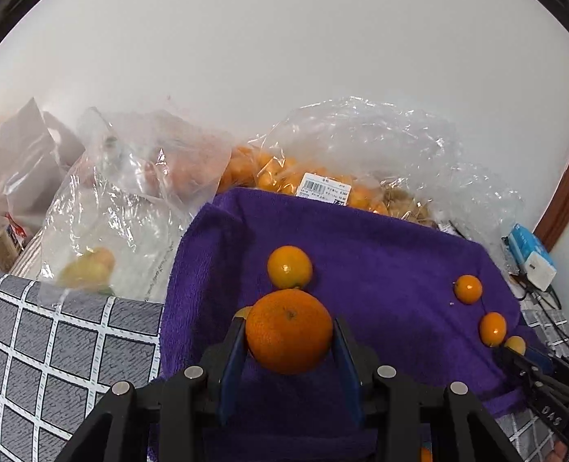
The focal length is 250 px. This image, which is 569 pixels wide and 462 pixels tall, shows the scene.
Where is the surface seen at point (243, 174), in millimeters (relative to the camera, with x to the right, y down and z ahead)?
(-50, -69, 298)

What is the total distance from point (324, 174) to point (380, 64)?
19.4 cm

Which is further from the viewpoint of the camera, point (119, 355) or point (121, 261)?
point (121, 261)

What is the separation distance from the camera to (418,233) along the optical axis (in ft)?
0.825

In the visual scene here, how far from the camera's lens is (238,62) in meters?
0.290

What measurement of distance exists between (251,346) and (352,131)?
296mm

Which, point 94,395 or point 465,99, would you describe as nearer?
point 94,395

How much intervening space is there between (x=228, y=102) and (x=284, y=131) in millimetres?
108

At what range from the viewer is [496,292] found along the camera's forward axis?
213 millimetres

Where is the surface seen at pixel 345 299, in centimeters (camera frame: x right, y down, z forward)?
(4.8, 5.3, 18.9)

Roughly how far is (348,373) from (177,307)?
9.2cm

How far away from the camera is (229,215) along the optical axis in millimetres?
184

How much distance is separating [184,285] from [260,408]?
0.266 feet

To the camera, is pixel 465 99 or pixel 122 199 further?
pixel 465 99

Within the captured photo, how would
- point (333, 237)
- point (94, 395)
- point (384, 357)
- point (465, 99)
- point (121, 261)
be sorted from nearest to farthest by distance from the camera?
point (94, 395) → point (384, 357) → point (121, 261) → point (333, 237) → point (465, 99)

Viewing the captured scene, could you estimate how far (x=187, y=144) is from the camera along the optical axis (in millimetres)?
244

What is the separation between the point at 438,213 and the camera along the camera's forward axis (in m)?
0.284

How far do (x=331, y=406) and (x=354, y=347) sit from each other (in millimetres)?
65

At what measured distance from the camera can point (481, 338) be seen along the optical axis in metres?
0.174

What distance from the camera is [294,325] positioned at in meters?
0.098

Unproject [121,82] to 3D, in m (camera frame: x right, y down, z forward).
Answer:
(-0.260, -0.249, 0.287)

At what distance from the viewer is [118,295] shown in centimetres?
14.9

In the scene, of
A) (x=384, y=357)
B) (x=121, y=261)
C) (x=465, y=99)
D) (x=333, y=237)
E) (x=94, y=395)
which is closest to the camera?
(x=94, y=395)
